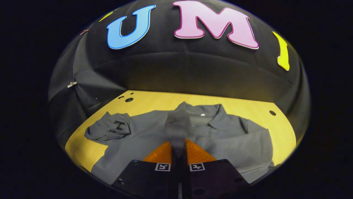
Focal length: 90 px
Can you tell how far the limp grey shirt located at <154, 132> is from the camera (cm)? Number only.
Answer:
26.1
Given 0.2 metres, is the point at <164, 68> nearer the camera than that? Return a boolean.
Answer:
false
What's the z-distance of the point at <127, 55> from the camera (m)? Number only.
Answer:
0.347
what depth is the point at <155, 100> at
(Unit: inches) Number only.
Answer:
17.9
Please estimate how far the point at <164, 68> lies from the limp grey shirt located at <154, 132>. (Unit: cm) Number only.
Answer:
32.5
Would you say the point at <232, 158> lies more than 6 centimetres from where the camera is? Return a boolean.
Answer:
true
